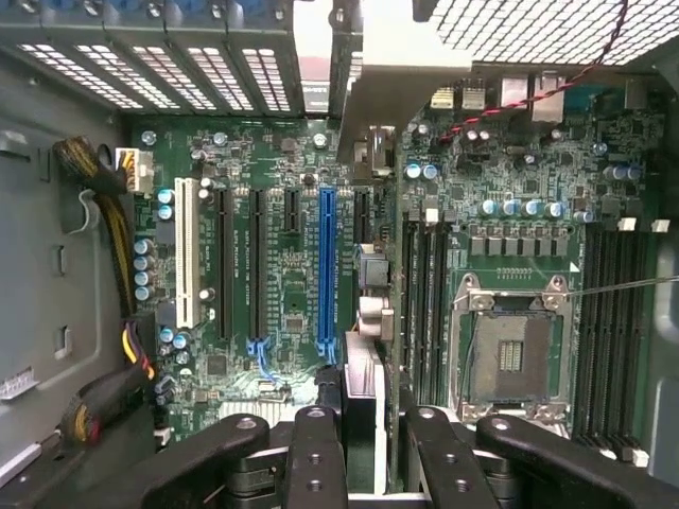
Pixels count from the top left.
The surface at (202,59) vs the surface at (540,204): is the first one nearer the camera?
Yes.
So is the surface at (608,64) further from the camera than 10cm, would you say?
Yes.
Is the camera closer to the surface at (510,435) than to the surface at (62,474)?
Yes.
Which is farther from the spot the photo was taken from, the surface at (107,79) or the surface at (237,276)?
It's the surface at (237,276).
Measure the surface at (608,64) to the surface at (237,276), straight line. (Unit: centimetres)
approx 23cm
